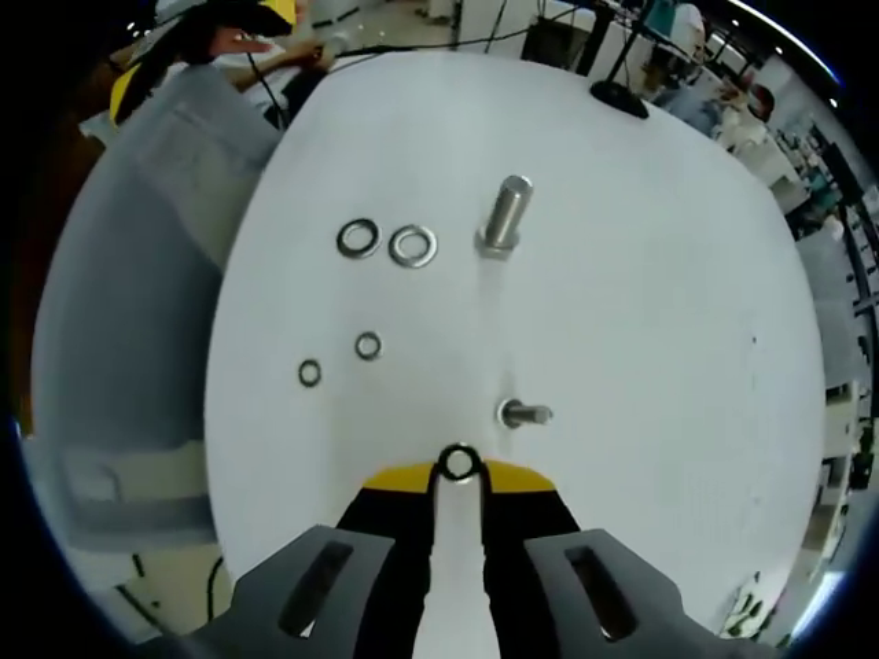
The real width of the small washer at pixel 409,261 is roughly 3.5 centimeters.
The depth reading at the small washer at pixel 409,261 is 20.0 centimeters.
